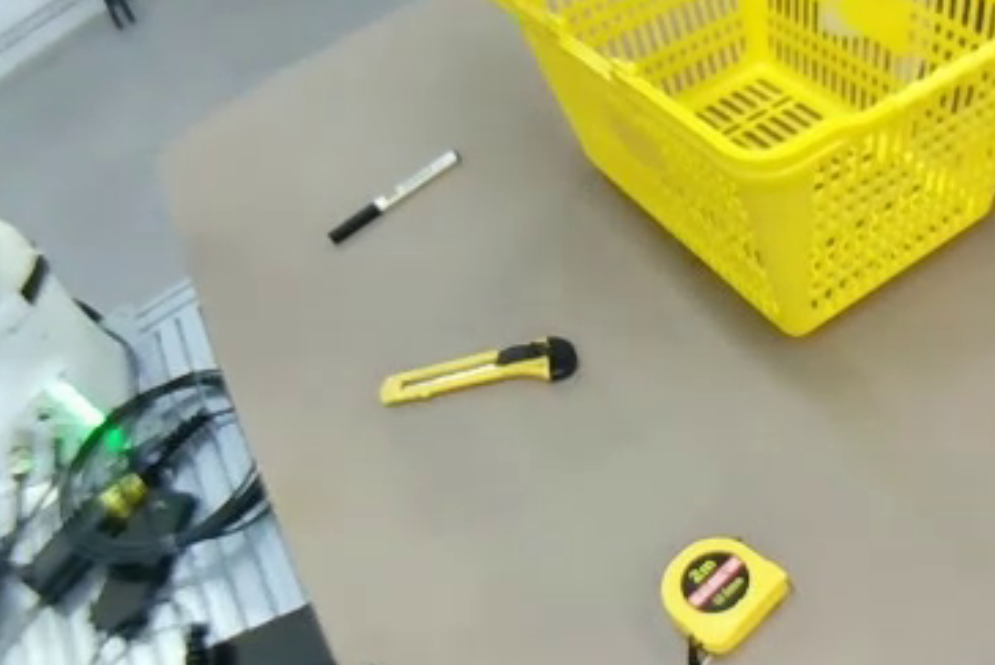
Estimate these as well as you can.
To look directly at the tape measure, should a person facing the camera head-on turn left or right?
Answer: left
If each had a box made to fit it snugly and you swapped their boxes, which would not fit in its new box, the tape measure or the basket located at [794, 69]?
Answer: the basket
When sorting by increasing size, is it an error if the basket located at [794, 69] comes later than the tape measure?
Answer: no
